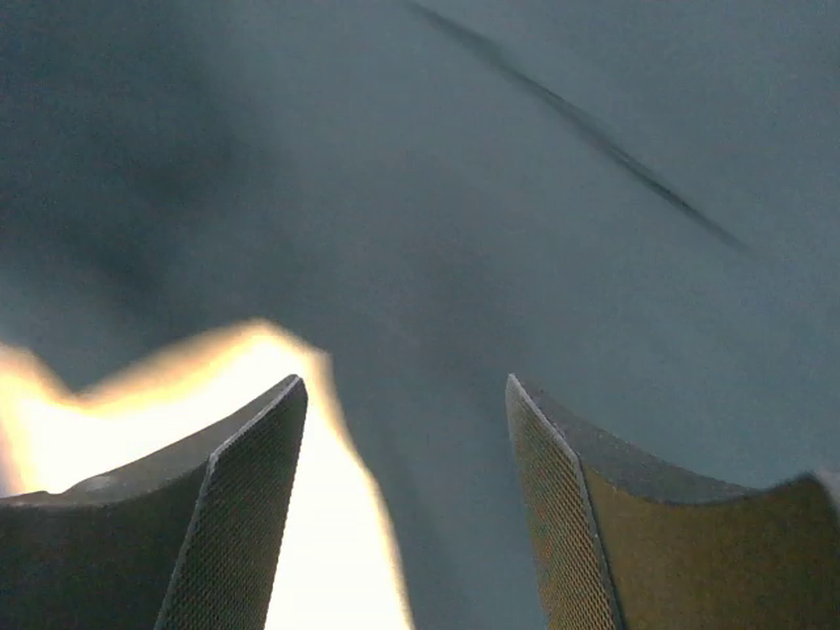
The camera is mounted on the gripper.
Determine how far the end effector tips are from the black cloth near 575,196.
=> 14.2 centimetres.
